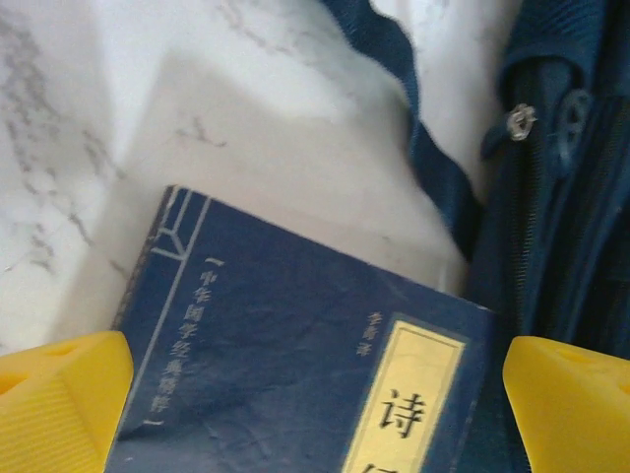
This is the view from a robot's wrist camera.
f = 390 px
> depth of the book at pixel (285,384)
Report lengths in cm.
12.0 cm
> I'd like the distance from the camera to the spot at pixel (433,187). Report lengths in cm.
16.6 cm
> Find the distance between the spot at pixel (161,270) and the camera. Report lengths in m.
0.101 m
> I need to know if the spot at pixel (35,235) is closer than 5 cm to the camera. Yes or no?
no
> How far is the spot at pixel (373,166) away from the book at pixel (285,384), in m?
0.086 m
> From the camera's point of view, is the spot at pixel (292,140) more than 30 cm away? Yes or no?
no
